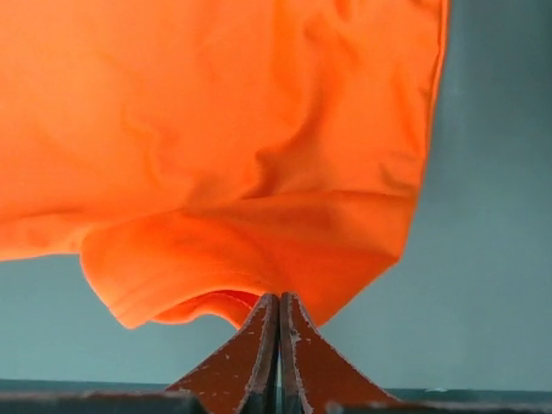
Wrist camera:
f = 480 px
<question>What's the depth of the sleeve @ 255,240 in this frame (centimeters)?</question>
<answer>The depth is 25.0 centimeters.</answer>
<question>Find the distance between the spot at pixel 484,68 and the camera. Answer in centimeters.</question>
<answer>I'd estimate 25.2 centimeters.</answer>
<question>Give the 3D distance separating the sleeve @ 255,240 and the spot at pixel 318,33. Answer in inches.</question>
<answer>approx 4.5 inches</answer>
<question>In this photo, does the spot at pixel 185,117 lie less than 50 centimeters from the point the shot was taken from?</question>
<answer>Yes.</answer>
